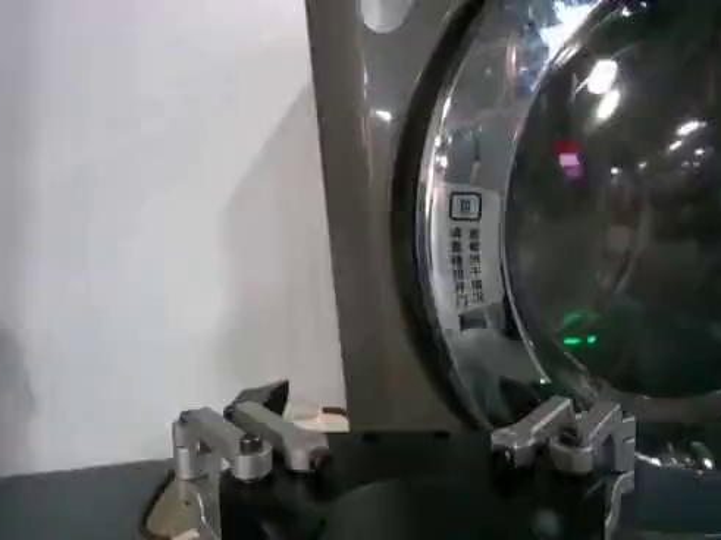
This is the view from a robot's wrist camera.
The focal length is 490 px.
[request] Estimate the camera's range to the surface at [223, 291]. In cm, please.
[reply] 127.7 cm
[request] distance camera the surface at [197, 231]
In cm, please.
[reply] 126.6 cm
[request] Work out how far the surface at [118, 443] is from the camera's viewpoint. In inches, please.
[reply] 51.5 in
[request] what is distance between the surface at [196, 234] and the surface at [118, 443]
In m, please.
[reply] 0.604 m
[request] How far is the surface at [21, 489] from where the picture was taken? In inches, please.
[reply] 49.6 in
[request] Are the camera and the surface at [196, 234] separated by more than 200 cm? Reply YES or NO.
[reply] NO
